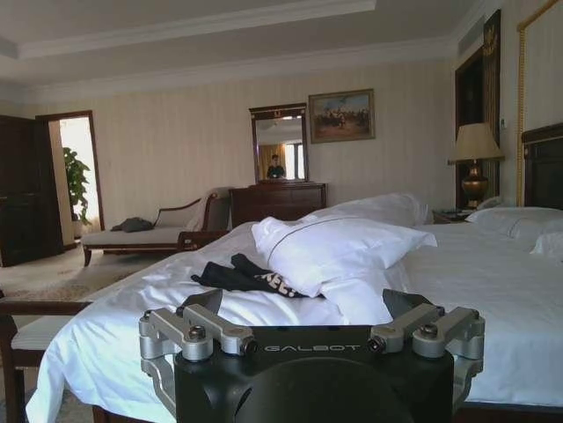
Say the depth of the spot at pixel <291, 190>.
389.0 cm.
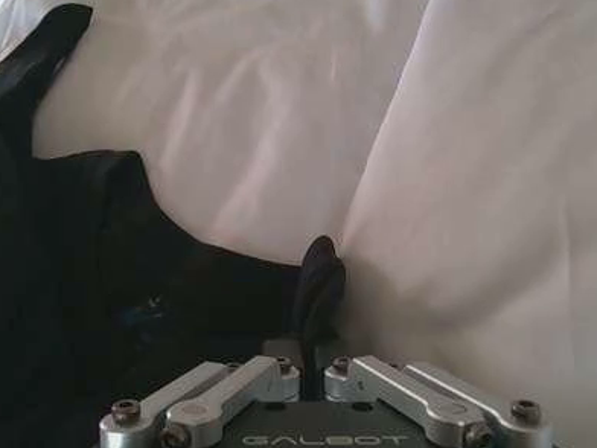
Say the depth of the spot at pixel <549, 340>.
18.0 cm.
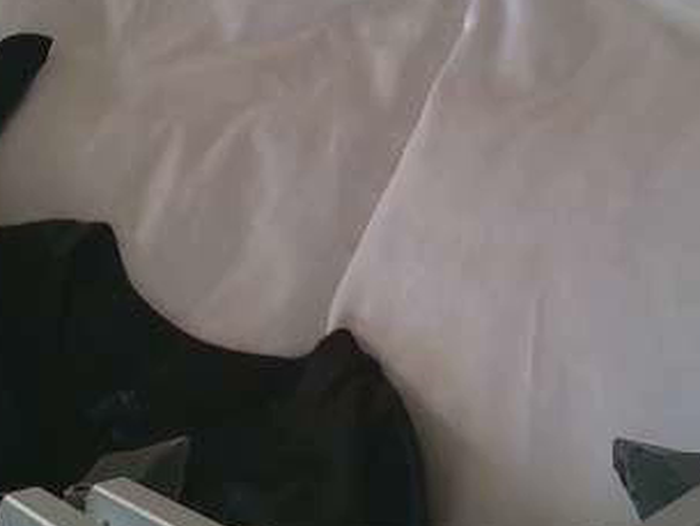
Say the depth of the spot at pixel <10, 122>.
52.4 cm.
